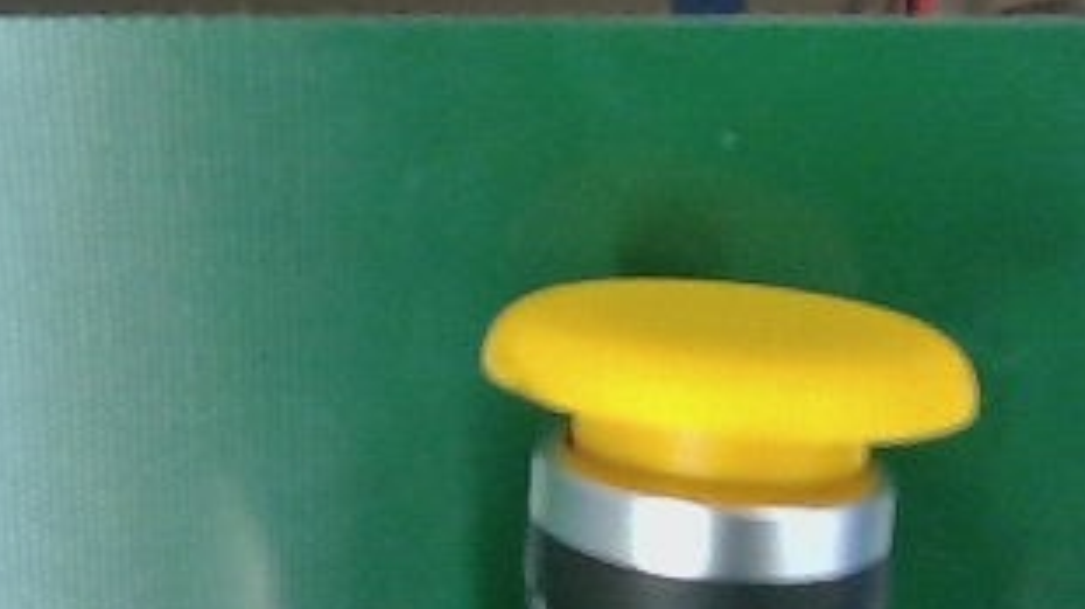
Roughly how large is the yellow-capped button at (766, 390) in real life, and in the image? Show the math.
Actual size ≈ 4.2 cm
Endpoints: (490, 379), (979, 399)
Size in the image = √((979 - 490)² + (399 - 379)²) = 489 px
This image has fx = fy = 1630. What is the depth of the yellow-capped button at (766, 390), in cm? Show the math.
Distance from the camera = focal length · actual size / size in the image = 1630 · 4.2 / 489 = 14.0 cm
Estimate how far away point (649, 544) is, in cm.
13.2
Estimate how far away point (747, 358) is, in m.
0.133
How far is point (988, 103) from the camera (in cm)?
15.7
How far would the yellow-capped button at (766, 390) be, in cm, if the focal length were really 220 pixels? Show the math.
Distance from the camera = focal length · actual size / size in the image = 220 · 4.2 / 489 = 1.9 cm
